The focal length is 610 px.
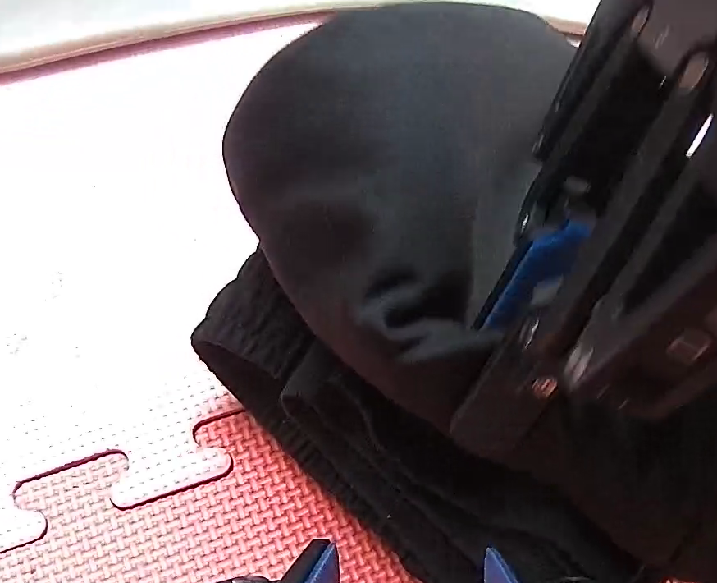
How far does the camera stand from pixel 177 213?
264 millimetres

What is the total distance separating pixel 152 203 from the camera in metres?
0.266

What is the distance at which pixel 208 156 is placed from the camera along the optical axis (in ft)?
0.939

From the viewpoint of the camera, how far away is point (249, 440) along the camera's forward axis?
210 mm

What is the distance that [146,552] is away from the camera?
0.184 metres

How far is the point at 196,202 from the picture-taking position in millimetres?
269
